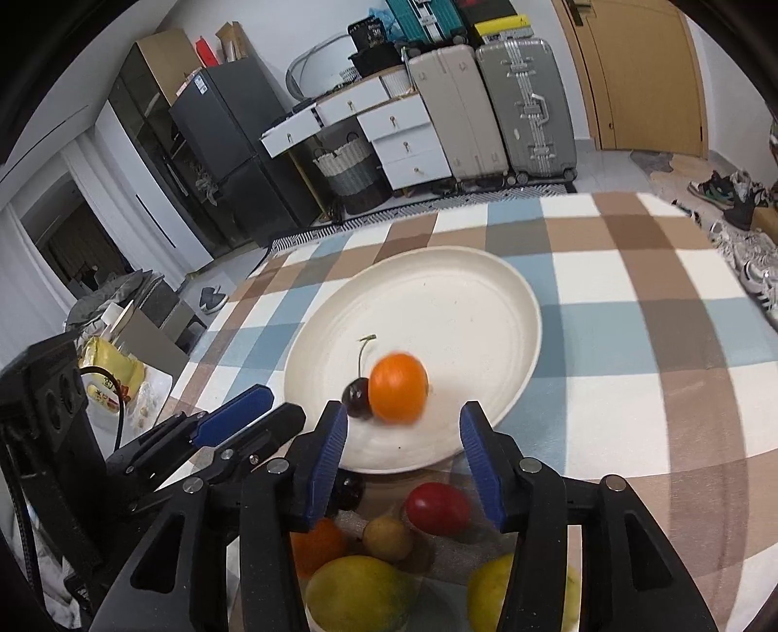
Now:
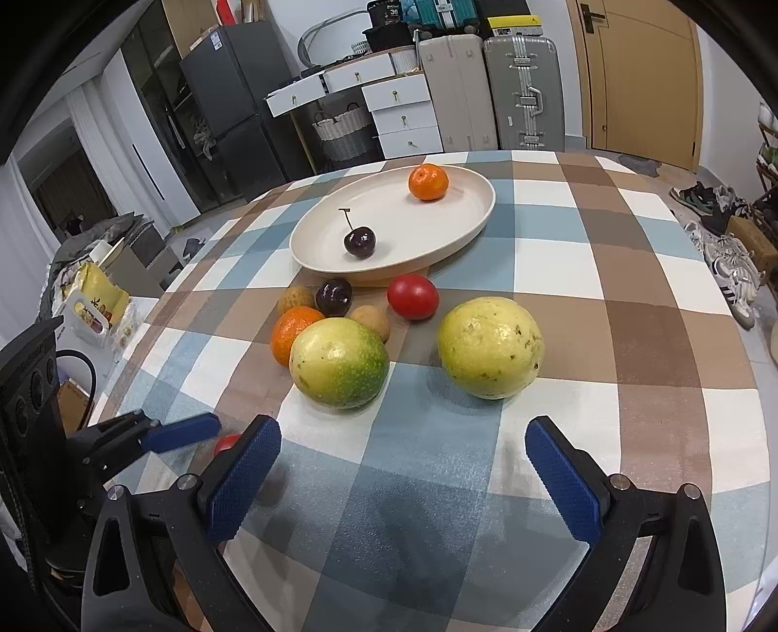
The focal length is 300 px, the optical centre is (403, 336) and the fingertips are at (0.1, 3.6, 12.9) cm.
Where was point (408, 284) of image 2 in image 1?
[429, 500]
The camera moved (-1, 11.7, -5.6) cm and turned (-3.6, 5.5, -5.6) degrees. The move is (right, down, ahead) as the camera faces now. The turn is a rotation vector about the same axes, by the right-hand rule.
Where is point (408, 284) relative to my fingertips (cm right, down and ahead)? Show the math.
Match in image 1: (429, 500)
Lens distortion: too large to triangulate
Depth by eye ≈ 20.1 cm
Right of the camera = (x - centre x) * depth / focal length = (408 - 403) * 20.1 / 300 = 0.3 cm
Down from the camera = (y - centre y) * depth / focal length = (284 - 336) * 20.1 / 300 = -3.5 cm
From the fingertips = (right, down, depth) - fingertips = (0.3, -3.5, 20.1) - (0.1, 3.6, 12.9) = (0.2, -7.1, 7.2) cm
If I closed now, would that point be between the fingertips? no
